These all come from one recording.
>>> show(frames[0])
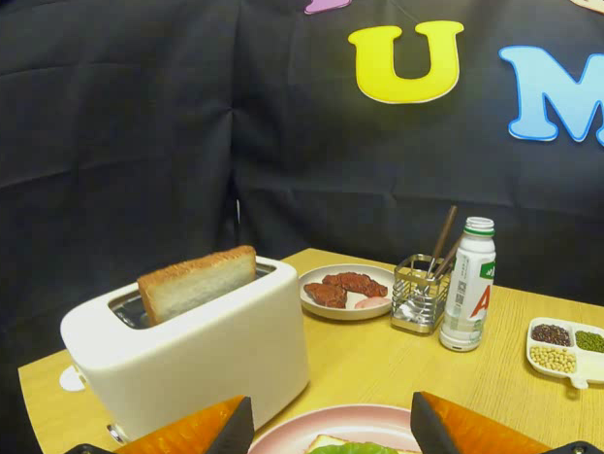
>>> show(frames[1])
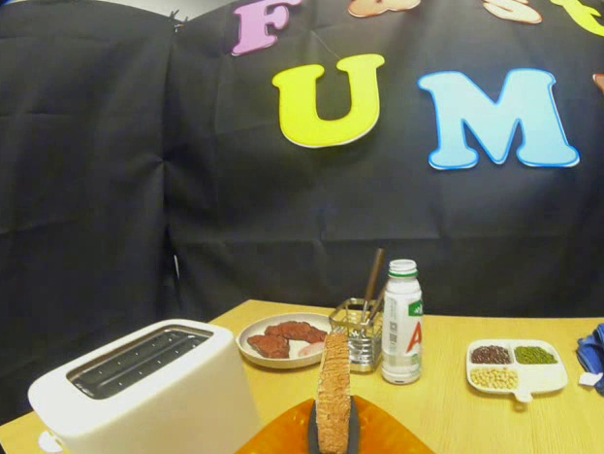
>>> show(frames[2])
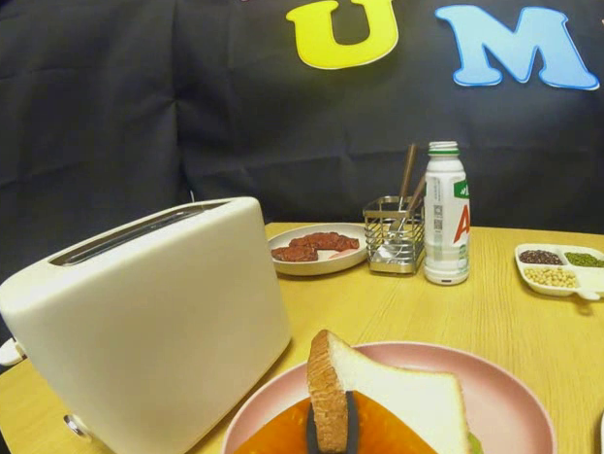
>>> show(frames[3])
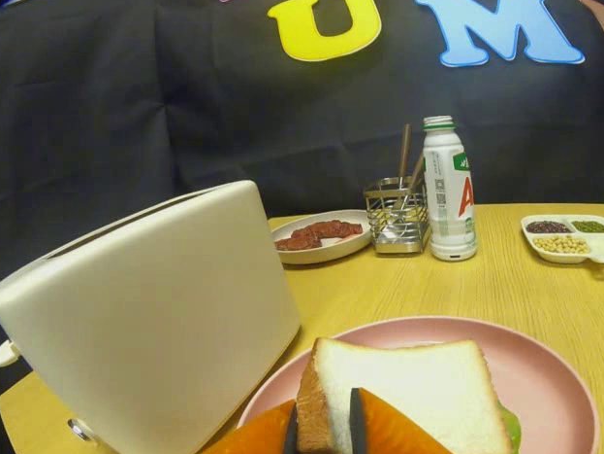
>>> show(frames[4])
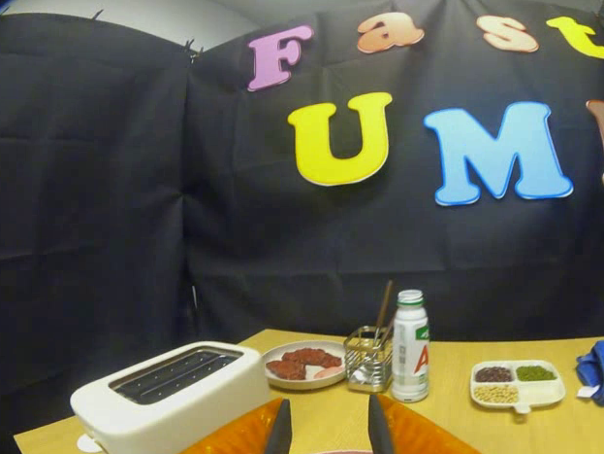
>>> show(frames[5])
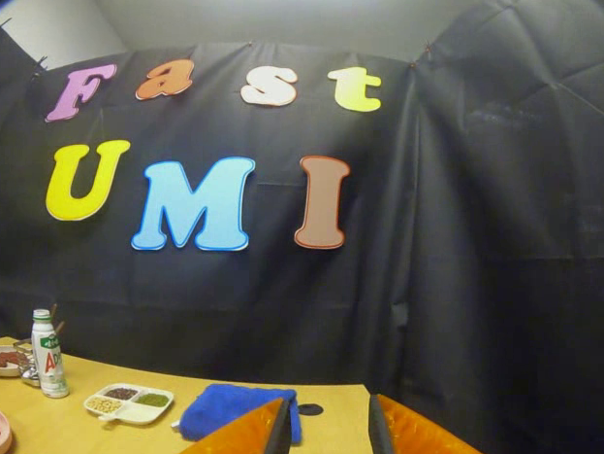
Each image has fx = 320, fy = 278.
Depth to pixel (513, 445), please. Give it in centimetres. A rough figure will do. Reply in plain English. Looks like 41 centimeters.
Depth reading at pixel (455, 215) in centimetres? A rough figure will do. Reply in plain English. Looks like 79 centimeters.
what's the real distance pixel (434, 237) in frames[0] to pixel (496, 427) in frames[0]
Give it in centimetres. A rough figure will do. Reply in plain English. ~69 centimeters
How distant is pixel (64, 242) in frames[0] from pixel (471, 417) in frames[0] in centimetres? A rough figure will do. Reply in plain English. 92 centimeters or so.
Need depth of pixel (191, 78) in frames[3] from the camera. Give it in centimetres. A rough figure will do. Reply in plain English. 93 centimeters, roughly.
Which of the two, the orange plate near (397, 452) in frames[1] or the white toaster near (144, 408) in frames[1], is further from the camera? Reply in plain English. The white toaster is deeper.
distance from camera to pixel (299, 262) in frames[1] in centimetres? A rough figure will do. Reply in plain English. Close to 86 centimeters.
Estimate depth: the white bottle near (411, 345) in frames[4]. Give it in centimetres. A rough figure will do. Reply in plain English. About 42 centimeters from the camera.
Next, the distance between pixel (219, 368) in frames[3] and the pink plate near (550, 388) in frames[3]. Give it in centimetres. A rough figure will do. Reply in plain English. Close to 24 centimeters.
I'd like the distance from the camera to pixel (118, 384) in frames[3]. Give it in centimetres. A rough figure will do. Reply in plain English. Depth: 14 centimeters.
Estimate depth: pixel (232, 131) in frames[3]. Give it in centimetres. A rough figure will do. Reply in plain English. I'd say 91 centimeters.
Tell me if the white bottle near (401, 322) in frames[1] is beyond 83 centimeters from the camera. no
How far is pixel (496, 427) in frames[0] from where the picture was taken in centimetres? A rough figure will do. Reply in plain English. About 8 centimeters from the camera.
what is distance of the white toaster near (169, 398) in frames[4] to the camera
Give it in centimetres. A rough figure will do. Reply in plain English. It's about 23 centimeters away.
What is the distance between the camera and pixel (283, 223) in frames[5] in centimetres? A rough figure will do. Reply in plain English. It's 91 centimeters away.
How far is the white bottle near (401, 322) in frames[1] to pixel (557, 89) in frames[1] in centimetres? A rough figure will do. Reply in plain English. Around 79 centimeters, point to point.
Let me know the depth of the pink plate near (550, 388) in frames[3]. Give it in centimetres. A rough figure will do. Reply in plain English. 13 centimeters from the camera.
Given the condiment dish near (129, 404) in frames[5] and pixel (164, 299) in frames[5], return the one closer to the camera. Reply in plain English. The condiment dish near (129, 404) in frames[5] is closer to the camera.
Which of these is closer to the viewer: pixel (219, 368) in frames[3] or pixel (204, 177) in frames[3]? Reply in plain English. That would be pixel (219, 368) in frames[3].
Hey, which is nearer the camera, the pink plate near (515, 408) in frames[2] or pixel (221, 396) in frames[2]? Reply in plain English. Should be the pink plate near (515, 408) in frames[2].
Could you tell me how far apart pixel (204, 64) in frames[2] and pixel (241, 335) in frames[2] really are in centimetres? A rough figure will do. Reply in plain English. ~106 centimeters
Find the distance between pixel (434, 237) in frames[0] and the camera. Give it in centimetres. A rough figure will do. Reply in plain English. 72 centimeters, roughly.
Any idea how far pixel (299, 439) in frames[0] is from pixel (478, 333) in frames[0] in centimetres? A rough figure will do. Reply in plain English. Close to 29 centimeters.
